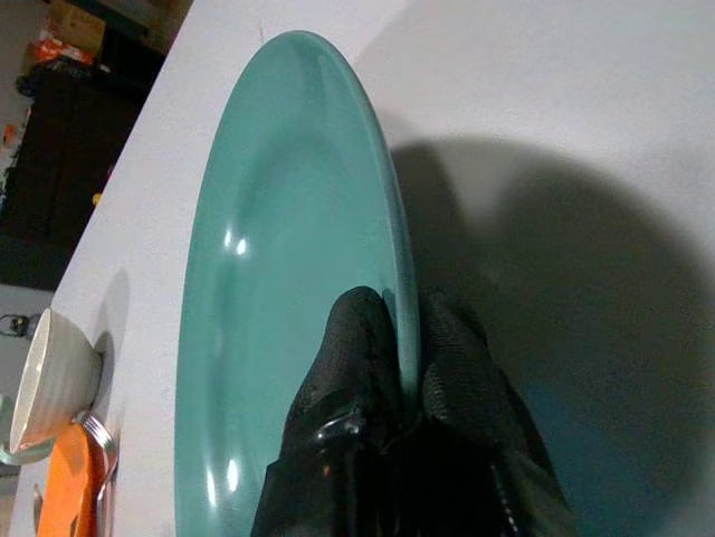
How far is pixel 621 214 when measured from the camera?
0.342 ft

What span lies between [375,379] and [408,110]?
12.9cm

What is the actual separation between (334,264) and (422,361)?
78mm

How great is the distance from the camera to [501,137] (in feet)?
0.443

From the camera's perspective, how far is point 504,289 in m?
0.124

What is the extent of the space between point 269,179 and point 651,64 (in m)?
0.136

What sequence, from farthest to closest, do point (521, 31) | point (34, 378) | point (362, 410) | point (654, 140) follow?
point (34, 378), point (521, 31), point (654, 140), point (362, 410)

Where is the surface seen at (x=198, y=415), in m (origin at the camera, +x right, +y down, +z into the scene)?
(-0.080, 0.077, 0.227)

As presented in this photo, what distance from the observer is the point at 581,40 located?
12.0 cm

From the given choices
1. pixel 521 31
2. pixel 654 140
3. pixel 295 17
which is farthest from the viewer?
pixel 295 17

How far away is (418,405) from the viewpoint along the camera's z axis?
6.7 cm

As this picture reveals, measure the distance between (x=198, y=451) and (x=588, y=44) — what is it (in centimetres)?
22.6

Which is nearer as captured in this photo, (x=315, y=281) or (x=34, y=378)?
(x=315, y=281)

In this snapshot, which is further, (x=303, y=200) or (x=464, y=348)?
(x=303, y=200)

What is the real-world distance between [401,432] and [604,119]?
9.2 cm

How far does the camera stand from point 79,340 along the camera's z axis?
0.496 metres

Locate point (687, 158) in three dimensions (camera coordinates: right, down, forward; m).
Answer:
(0.070, -0.022, 0.096)

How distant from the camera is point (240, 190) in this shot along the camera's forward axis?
0.210m

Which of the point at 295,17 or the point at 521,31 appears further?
the point at 295,17

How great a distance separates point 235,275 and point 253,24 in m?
0.223

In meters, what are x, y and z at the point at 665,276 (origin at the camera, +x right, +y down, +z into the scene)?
(0.065, 0.003, 0.095)

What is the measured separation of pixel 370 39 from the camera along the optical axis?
8.00 inches

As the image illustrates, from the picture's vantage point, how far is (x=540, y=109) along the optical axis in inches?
4.94
